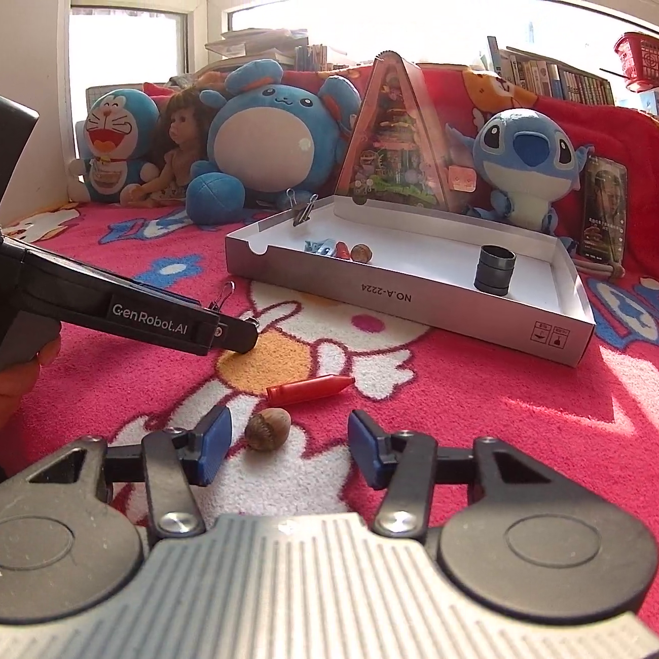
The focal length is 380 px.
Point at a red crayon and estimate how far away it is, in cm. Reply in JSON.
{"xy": [329, 385], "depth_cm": 19.1}
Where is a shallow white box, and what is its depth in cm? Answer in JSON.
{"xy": [442, 289], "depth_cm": 23.8}
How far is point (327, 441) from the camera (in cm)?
16.9
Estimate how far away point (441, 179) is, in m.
0.436
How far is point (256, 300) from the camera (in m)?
0.294
